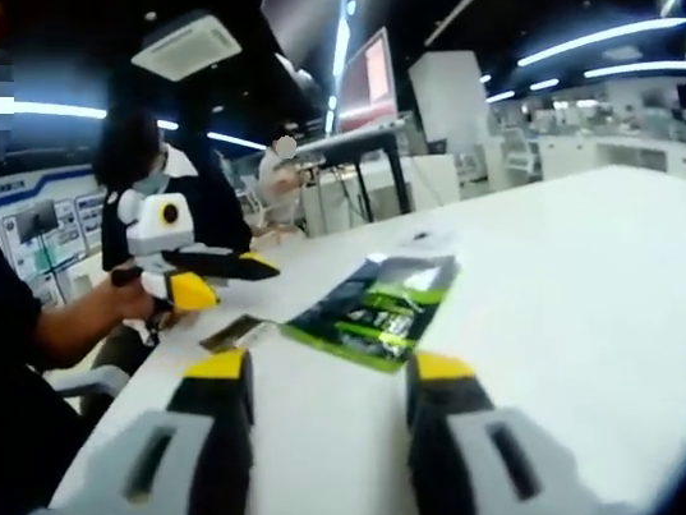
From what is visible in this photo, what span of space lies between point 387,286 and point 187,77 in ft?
13.044

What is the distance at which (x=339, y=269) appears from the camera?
1.107ft

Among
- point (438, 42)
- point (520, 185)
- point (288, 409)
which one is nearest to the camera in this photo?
point (288, 409)

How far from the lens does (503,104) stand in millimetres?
3957

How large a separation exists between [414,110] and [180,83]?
13.331ft

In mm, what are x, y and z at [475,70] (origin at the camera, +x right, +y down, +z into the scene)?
(2453, -3266, 3497)

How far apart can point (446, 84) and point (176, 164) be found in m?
4.638

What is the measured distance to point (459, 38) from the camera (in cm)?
305.4

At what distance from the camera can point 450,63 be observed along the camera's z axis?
350.7 centimetres

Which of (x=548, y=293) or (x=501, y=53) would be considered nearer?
(x=548, y=293)

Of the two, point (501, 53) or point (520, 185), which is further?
point (501, 53)

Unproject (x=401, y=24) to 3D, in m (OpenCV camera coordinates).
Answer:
(0.888, -3.227, 2.633)

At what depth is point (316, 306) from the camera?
260mm

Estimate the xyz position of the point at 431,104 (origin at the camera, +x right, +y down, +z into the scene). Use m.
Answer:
(1.548, -2.585, 3.867)

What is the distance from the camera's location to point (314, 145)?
1.542 ft

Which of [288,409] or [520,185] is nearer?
[288,409]

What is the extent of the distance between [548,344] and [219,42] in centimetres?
318.9

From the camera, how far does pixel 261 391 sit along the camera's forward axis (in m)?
0.161

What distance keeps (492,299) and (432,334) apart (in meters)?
0.062

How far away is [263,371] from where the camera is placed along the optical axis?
18.3 cm

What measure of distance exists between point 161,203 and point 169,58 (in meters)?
2.914

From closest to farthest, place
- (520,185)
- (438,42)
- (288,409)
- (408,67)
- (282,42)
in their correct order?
(288,409), (282,42), (520,185), (438,42), (408,67)

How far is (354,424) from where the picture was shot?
125mm
